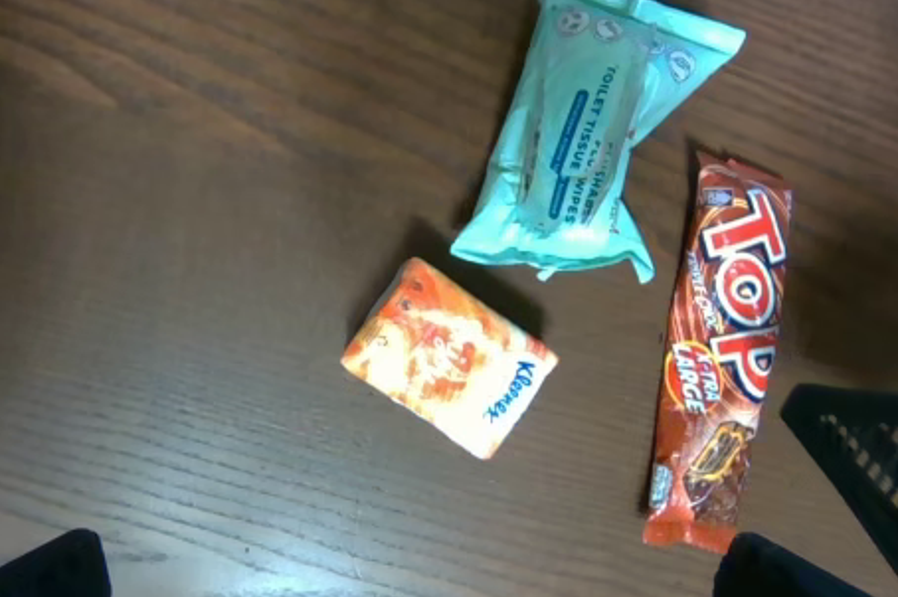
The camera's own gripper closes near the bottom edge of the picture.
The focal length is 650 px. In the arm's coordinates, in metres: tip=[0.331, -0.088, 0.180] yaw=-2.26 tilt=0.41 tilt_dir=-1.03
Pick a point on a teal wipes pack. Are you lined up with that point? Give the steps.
Teal wipes pack: at (626, 54)
Going straight down, the gripper lands at: (344, 389)
Error right in the image ≈ 0.103 m
Error up in the image ≈ 0.134 m
Image right, in the arm's axes = (cos(yaw), sin(yaw)) = (cos(-2.26), sin(-2.26)) = (-0.636, -0.772)
Image up, in the arm's axes = (-sin(yaw), cos(yaw)) = (0.772, -0.636)
Move = error right · image right + error up · image up = 0.103 · (-0.636, -0.772) + 0.134 · (0.772, -0.636) = (0.038, -0.165) m
Target = tip + move = (0.331, -0.088) + (0.038, -0.165) = (0.369, -0.253) m
Distance to move = √(0.038² + (-0.165)²) = 0.169 m
Lined up (within 0.02 m)? 0.169 ≥ 0.02, so no
